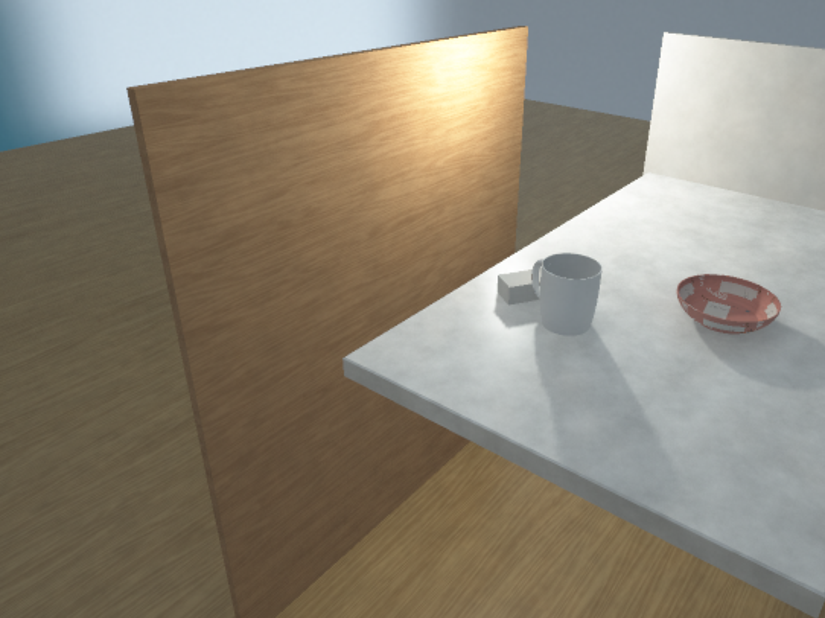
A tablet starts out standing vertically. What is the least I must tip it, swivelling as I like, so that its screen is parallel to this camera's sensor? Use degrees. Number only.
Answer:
30
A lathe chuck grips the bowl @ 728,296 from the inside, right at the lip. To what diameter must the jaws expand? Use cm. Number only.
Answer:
13.2
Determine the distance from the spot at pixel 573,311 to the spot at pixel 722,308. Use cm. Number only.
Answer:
24.1
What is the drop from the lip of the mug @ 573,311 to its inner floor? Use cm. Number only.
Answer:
7.9
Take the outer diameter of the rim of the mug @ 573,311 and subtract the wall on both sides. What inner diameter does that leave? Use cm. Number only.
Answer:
7.5
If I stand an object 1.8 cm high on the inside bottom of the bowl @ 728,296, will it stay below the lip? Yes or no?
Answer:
yes
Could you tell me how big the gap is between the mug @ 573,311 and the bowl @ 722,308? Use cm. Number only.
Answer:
11.7
